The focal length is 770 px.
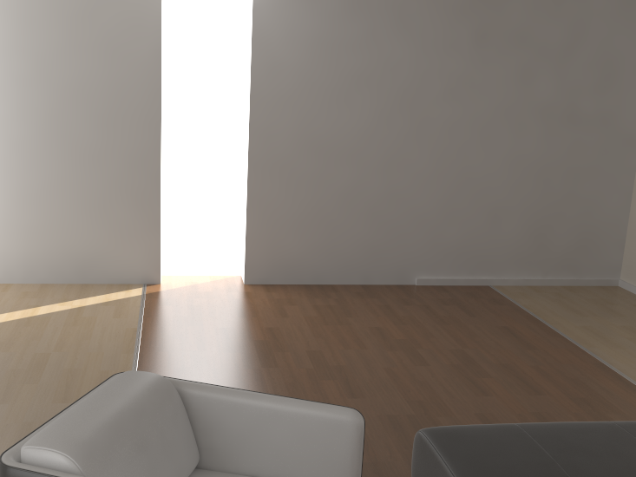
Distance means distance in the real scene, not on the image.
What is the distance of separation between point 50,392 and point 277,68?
3.21 metres

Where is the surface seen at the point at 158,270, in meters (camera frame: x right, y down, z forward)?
(-1.33, 0.26, 6.32)

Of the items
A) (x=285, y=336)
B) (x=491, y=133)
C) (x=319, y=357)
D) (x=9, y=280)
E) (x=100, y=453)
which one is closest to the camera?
(x=100, y=453)

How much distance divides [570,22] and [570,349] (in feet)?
9.29

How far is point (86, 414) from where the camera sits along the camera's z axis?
2279mm

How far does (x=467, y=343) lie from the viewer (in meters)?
5.31

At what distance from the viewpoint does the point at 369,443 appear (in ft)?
12.3

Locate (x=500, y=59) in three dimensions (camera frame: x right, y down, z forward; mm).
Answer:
(1494, -1473, 6481)

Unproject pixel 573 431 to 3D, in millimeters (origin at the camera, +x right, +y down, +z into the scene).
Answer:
(1050, 795, 3221)

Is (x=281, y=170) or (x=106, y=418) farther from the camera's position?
(x=281, y=170)

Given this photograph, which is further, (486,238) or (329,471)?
(486,238)

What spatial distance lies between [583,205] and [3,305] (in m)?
4.89

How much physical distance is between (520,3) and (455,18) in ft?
1.80

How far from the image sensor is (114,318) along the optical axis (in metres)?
5.39

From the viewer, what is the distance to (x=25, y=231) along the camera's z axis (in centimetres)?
605

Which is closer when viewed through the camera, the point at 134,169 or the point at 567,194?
the point at 134,169

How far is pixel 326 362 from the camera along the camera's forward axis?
15.8 feet

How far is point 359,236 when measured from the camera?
259 inches

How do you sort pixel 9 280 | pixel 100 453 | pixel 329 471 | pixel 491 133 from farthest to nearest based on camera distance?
1. pixel 491 133
2. pixel 9 280
3. pixel 329 471
4. pixel 100 453

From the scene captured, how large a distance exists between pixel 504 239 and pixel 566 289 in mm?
703

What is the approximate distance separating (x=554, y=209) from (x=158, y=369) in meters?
3.95

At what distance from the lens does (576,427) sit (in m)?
3.26

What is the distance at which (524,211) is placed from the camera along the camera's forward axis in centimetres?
681
